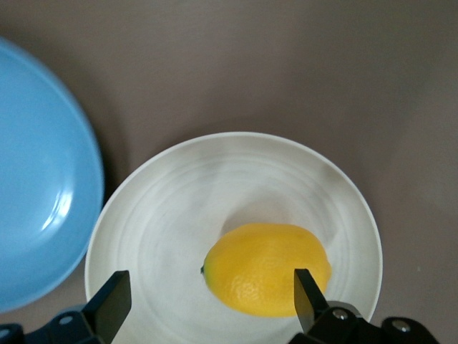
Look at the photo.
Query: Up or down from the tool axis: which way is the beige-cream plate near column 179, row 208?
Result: Up.
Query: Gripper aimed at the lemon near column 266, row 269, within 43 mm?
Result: Yes.
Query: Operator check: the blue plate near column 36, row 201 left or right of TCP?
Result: Left.
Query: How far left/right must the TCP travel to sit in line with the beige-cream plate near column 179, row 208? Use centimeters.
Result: Left by 2.8 cm.
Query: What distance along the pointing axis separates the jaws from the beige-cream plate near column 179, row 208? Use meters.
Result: Around 0.055 m.
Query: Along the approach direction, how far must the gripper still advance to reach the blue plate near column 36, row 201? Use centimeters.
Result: Around 5.1 cm.
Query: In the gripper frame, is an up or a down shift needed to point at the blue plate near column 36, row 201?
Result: Up.
